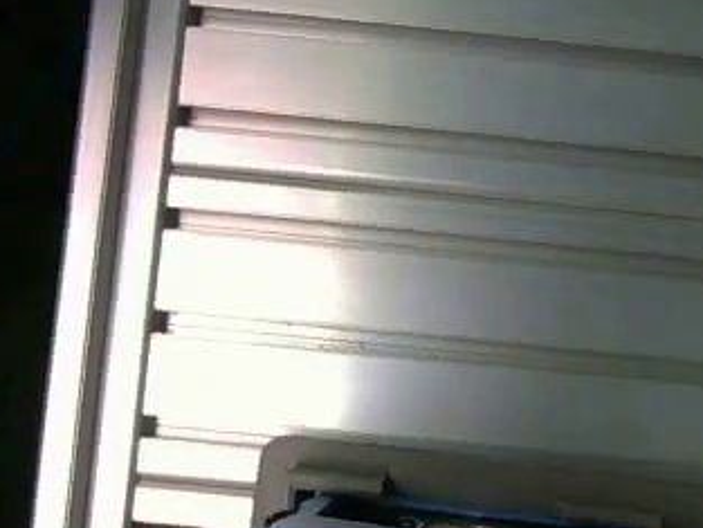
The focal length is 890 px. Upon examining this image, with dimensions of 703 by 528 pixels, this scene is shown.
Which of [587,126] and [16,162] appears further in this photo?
[16,162]

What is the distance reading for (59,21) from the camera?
4.032ft

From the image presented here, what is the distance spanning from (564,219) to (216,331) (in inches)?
5.50

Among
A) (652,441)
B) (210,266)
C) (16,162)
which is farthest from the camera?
(16,162)

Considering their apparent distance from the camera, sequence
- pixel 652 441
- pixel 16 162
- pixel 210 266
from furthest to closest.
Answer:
pixel 16 162 > pixel 210 266 > pixel 652 441

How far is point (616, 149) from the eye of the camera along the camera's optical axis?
34.1 centimetres

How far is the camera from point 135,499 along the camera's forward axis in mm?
336

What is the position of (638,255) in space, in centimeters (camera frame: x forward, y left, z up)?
(33.4, -11.1, 0.4)

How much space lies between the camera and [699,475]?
12.59 inches

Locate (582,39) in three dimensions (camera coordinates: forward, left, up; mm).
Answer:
(349, -91, 88)

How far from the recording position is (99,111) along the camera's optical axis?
1.171 feet

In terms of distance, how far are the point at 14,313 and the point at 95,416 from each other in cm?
88.4

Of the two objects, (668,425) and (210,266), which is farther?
(210,266)

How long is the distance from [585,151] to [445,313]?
8.3 cm

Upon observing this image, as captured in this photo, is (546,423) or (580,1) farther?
(580,1)

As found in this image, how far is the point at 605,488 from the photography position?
0.318 meters

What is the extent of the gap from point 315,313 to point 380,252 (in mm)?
34

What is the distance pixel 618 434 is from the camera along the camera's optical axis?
1.066 feet

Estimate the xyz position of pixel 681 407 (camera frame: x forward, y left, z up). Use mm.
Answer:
(324, -126, -54)

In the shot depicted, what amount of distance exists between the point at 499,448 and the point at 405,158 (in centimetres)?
11.7

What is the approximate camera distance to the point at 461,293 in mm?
338

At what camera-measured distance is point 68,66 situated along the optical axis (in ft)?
3.997

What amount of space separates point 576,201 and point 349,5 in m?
0.116
